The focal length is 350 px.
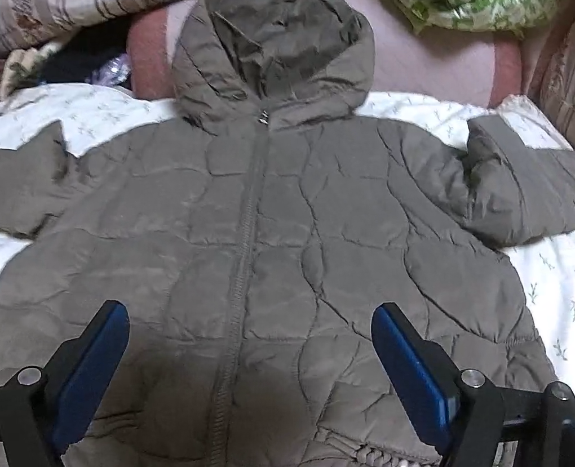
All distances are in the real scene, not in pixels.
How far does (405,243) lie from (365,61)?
0.281 meters

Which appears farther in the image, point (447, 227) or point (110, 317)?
point (447, 227)

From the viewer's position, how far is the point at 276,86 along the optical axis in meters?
0.499

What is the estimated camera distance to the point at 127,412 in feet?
0.662

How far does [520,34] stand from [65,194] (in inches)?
33.46

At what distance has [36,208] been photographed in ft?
1.025

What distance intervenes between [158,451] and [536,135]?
69.7 centimetres

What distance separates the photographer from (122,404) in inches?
8.10

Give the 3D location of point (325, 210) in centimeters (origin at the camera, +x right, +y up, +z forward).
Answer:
(3.8, 2.2, 34.6)

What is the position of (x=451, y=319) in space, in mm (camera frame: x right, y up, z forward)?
(135, -71, 255)

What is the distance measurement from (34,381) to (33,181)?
0.364 meters

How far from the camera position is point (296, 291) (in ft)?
0.928

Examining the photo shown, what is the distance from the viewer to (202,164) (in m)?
0.390

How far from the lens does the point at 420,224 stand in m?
0.327

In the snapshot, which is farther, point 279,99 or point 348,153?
point 279,99

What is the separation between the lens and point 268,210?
1.142 feet
